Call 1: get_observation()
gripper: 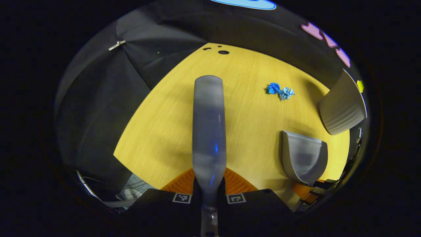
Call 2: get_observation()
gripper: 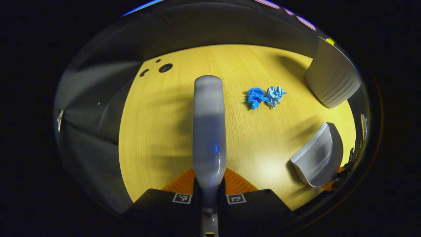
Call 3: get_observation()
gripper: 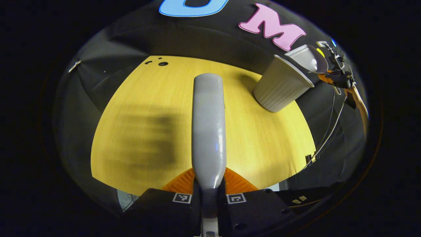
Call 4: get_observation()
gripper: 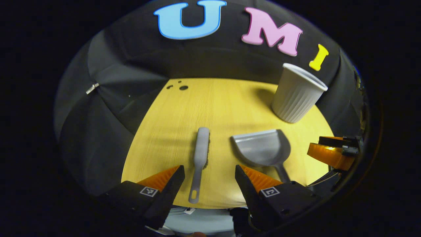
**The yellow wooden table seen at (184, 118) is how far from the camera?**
about 0.361 m

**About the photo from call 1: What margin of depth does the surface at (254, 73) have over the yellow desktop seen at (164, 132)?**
about 0.083 m

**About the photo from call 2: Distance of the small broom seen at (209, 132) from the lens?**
about 0.108 m

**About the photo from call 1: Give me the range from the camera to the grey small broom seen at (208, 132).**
about 0.110 m

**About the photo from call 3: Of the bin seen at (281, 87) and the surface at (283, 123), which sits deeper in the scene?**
the surface at (283, 123)

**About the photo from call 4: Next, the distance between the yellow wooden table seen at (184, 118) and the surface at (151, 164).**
about 0.206 m

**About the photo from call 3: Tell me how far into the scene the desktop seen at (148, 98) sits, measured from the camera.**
about 0.312 m

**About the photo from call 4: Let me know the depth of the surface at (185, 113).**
about 0.376 m

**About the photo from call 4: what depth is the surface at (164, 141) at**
about 0.298 m

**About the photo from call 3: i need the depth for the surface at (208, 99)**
about 0.121 m

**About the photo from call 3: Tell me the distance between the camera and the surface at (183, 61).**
about 0.513 m

